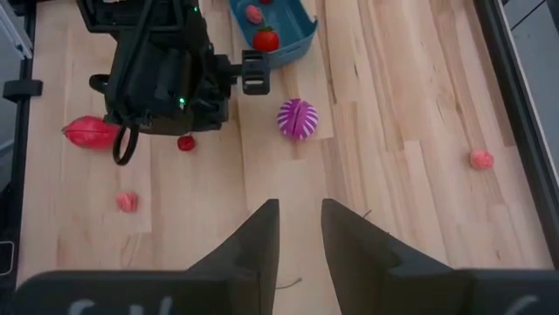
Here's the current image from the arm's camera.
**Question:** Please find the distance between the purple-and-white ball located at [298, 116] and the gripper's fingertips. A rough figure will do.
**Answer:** 28 cm

